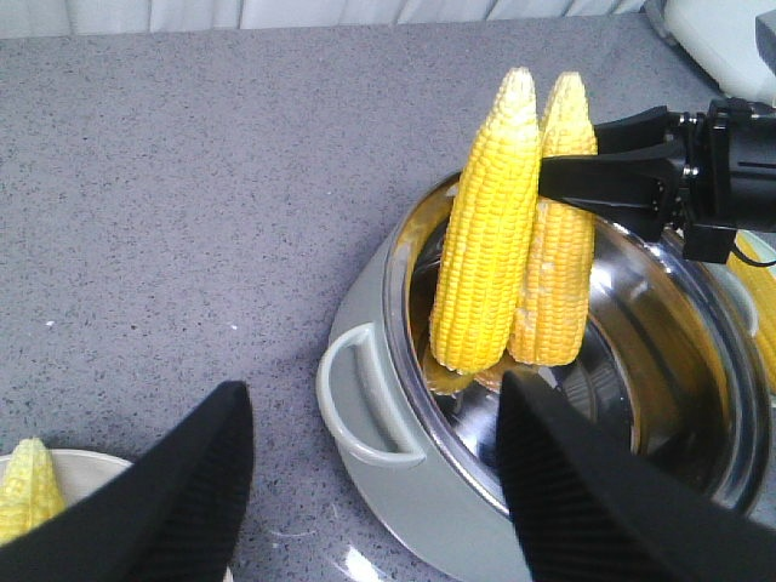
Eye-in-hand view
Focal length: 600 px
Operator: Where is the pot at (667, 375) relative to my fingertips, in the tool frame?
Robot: 0.198 m right, then 0.140 m down, then 0.238 m forward
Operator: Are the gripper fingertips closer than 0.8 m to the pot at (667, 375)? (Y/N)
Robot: Y
